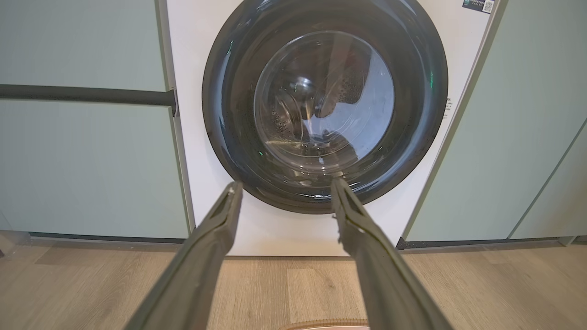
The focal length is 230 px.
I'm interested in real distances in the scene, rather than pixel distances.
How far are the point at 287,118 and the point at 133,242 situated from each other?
65.6 centimetres

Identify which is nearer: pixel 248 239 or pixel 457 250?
pixel 248 239

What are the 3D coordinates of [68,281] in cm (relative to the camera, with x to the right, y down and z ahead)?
(-61.9, 34.0, 58.3)

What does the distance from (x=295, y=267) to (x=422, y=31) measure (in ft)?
2.21

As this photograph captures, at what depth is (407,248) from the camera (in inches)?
31.56

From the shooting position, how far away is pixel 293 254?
0.69m

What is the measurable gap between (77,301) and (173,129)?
523mm

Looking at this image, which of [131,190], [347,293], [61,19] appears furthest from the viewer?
[347,293]

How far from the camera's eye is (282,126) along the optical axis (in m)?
0.51

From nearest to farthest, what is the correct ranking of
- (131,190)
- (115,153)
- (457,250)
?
(115,153), (131,190), (457,250)

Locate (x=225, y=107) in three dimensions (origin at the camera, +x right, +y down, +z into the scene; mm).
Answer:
(-131, -102, 441)

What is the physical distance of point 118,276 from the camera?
61.3 centimetres

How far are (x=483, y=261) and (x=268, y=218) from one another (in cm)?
81.0

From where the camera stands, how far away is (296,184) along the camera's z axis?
1.769 feet

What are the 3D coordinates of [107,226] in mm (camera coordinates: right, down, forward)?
(-510, 186, 604)

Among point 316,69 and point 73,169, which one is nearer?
point 316,69

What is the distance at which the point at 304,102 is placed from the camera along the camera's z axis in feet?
1.62

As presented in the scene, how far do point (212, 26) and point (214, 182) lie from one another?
0.33 metres

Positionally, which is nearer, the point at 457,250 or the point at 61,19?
the point at 61,19

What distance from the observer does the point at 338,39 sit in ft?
1.41

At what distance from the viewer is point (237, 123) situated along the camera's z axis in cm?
46.7

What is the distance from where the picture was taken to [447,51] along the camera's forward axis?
1.465 ft

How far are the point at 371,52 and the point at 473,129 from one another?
344mm
